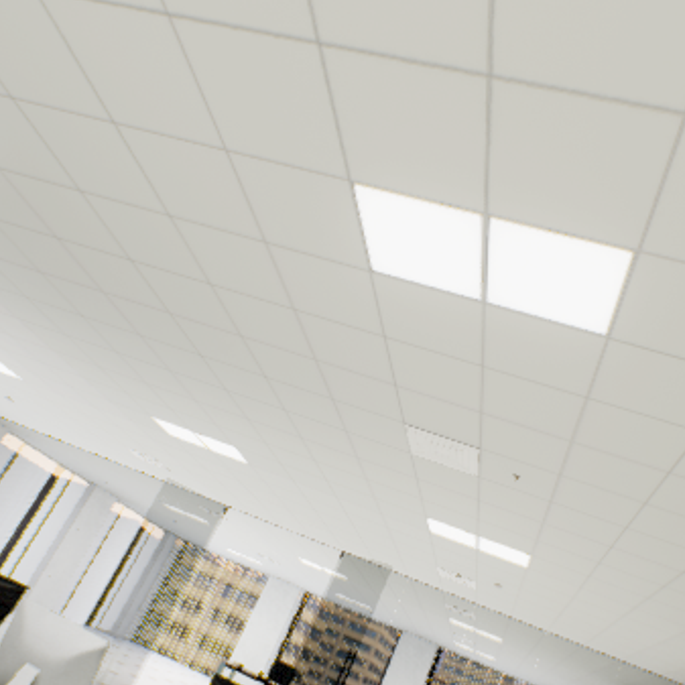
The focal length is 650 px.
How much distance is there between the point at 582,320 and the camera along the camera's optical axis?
2404 millimetres

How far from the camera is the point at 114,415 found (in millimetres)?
7516

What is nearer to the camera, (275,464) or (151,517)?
(275,464)

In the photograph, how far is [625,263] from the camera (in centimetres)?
207

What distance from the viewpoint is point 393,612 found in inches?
531

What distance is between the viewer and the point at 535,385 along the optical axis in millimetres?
2944

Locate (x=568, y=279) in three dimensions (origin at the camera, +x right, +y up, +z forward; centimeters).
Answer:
(80, 21, 226)

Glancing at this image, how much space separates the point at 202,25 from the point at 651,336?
70.1 inches

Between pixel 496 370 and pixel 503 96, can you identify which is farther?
pixel 496 370

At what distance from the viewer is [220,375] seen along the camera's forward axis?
4.76m

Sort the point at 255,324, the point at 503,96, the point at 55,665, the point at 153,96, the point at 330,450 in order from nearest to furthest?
the point at 503,96
the point at 153,96
the point at 55,665
the point at 255,324
the point at 330,450

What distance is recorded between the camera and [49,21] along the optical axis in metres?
2.42

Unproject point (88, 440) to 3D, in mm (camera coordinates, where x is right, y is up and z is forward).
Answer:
(-3660, -1493, 9815)

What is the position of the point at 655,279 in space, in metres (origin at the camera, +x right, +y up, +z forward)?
(1.02, 0.20, 2.07)

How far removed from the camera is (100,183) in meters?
3.20

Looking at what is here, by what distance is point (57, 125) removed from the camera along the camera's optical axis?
2.94 m

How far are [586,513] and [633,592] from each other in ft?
5.39

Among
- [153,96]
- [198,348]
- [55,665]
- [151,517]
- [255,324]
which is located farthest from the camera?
[151,517]

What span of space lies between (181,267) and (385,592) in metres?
9.19

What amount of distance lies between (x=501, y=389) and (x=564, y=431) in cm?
43

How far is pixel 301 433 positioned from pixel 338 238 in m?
2.71

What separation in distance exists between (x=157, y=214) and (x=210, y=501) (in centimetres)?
770
